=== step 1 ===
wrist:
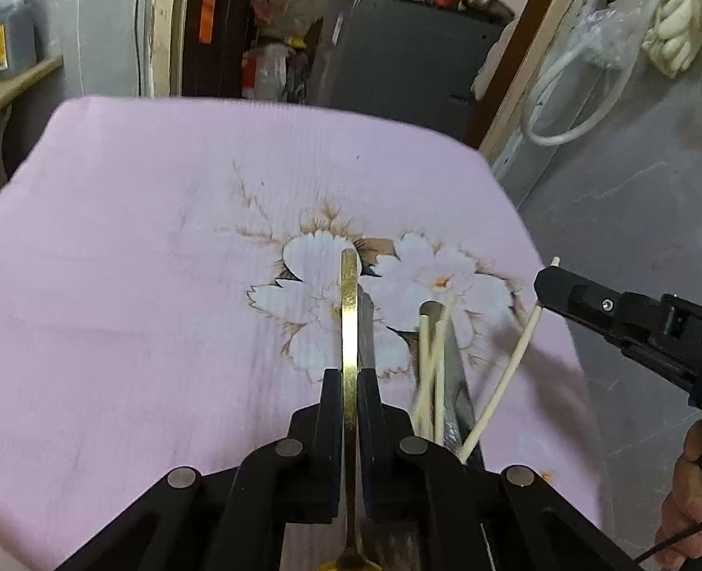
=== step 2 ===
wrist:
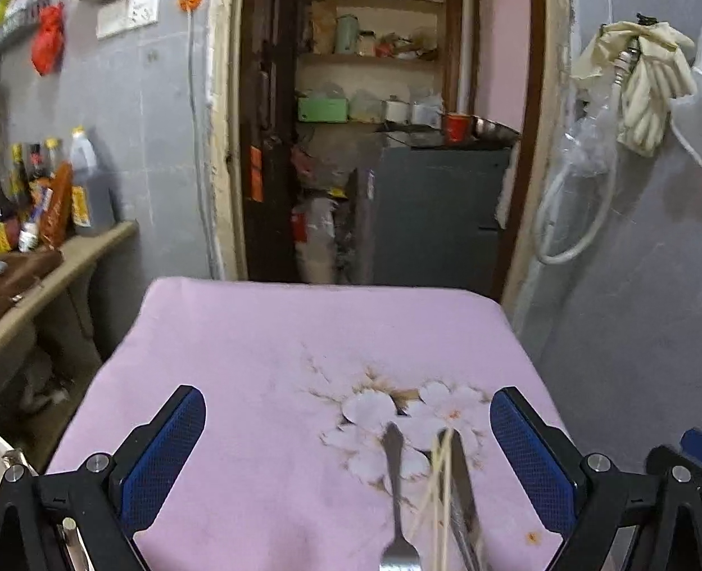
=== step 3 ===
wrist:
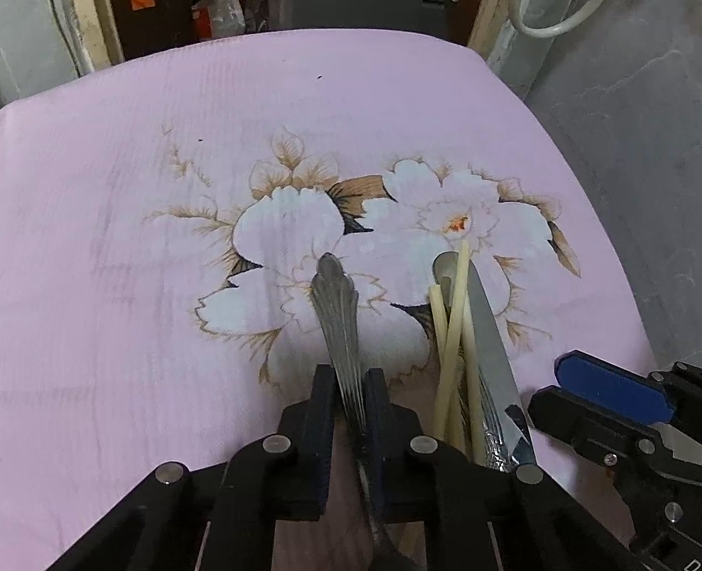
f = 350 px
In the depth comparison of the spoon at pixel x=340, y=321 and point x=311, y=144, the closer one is the spoon at pixel x=340, y=321.
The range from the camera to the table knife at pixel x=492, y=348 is 12.8 centimetres.
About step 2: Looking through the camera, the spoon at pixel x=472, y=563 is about 16.8 centimetres away.
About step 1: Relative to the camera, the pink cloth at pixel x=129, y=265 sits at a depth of 17.6 centimetres.
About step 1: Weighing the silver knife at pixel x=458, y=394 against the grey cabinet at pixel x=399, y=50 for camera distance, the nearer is the silver knife.
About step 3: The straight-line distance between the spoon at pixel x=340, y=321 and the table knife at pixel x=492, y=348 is 6.1 centimetres.
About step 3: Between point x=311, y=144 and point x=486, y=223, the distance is 10.2 centimetres.
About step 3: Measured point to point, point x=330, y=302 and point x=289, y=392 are 3.9 centimetres apart.
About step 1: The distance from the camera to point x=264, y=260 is 20.4 centimetres.
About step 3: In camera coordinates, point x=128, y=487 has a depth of 9.3 centimetres.
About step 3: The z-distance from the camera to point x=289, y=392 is 11.9 centimetres.
